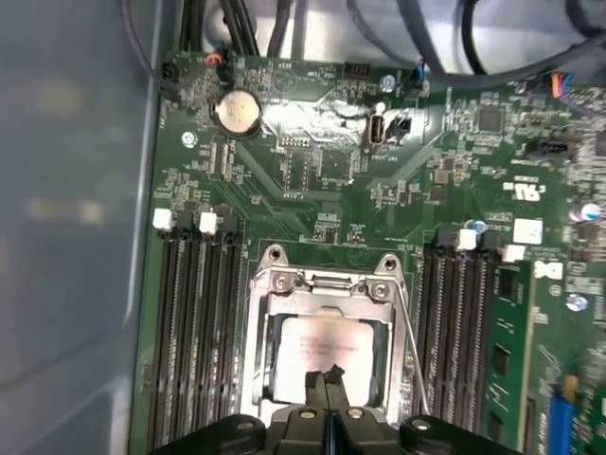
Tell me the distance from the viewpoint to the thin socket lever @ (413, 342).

0.180 m

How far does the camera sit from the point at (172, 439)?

0.179 m

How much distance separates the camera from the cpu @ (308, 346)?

0.174 m

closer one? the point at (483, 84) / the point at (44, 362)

the point at (44, 362)

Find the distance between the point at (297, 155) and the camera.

0.184 m

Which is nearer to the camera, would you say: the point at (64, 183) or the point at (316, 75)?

the point at (64, 183)

